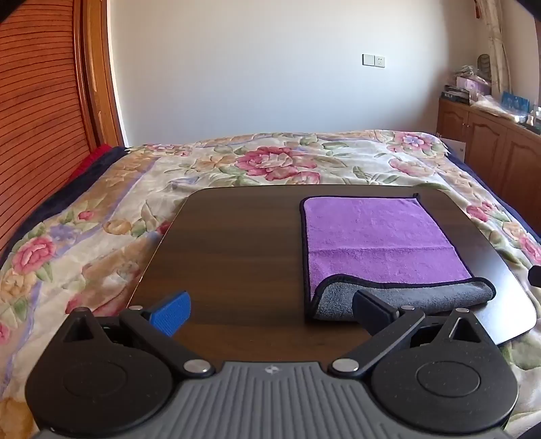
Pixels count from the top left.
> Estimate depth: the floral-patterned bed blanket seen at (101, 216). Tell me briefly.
Estimated at 0.531 m.
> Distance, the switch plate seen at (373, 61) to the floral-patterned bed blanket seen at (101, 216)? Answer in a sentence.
It's about 1.835 m.
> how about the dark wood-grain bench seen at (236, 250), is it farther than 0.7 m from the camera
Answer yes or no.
no
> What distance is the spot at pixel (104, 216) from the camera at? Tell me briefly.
Close to 0.533 m.
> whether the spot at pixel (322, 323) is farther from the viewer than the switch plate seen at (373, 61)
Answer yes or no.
no
